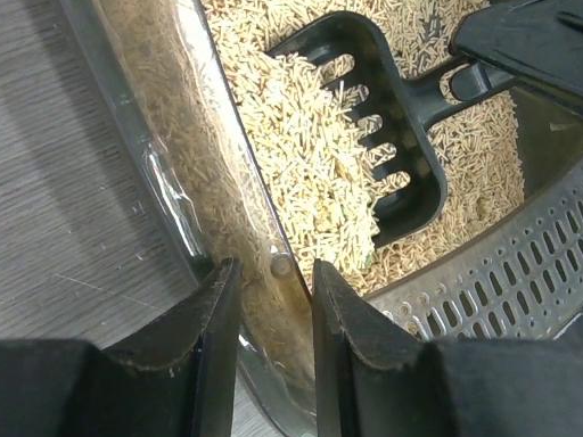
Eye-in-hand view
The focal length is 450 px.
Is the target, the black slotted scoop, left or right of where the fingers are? Right.
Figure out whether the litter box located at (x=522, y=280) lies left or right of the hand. Right.
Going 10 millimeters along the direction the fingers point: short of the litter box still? Yep.
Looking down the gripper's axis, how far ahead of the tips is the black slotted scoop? About 81 millimeters.
